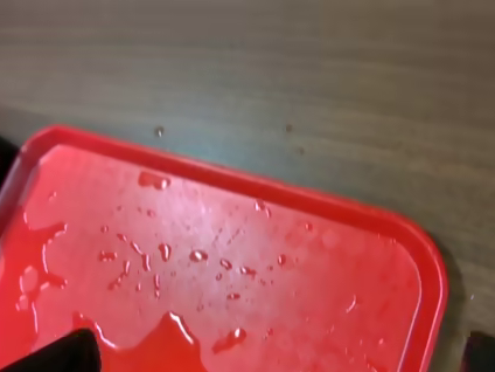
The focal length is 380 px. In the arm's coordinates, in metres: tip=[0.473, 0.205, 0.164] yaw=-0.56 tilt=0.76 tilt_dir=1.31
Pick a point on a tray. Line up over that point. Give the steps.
Tray: pixel (253, 287)
Spot straight below the gripper: (351, 333)
Gap right in the image ~ -0.070 m
Gap up in the image ~ 0.032 m
Image right, in the arm's axes = (cos(yaw), sin(yaw)) = (cos(-0.56), sin(-0.56)) = (0.847, -0.531)
Image up, in the arm's axes = (-sin(yaw), cos(yaw)) = (0.531, 0.847)
Move = gap right * image right + gap up * image up = -0.070 * (0.847, -0.531) + 0.032 * (0.531, 0.847) = (-0.042, 0.064) m
Goal = tip + move = (0.473, 0.205) + (-0.042, 0.064) = (0.431, 0.269) m
Length of the move = sqrt((-0.042)**2 + 0.064**2) = 0.077 m
Lined up before the move (within 0.02 m)? 0.077 >= 0.02, so no
